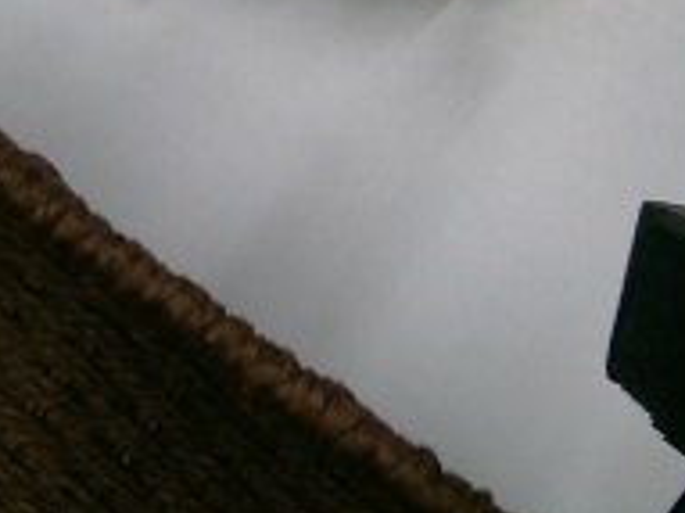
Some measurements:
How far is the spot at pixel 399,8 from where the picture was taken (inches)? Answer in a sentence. The range from the camera to the spot at pixel 399,8 is 9.1 in.
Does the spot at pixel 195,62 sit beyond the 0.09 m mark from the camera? Yep.
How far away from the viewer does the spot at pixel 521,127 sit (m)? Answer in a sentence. The estimated depth of the spot at pixel 521,127 from the camera is 0.230 m.
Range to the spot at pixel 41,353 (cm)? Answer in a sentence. Looking through the camera, the spot at pixel 41,353 is about 20.0 cm away.
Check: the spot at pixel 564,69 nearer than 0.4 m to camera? Yep.
